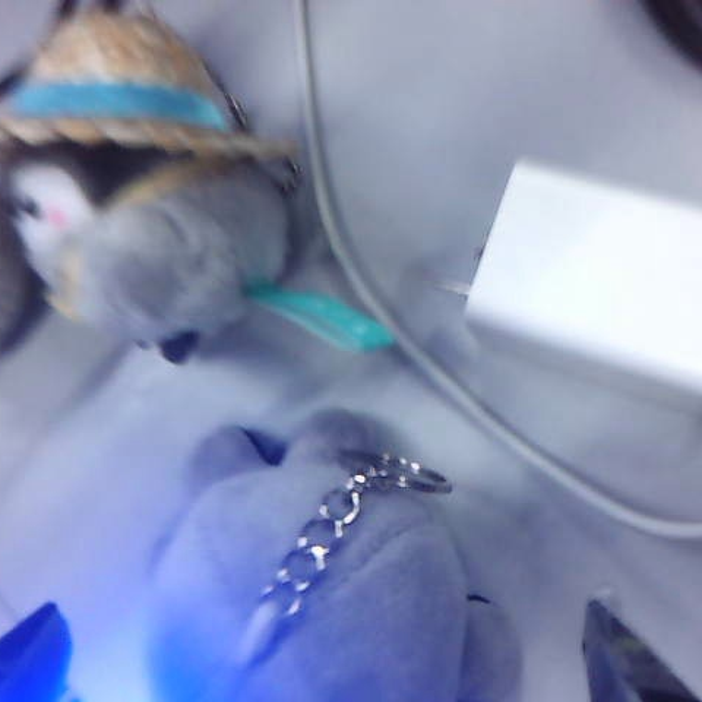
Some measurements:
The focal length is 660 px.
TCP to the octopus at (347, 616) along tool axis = 6 millimetres
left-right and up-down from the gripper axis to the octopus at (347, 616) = right: 3 millimetres and down: 10 millimetres
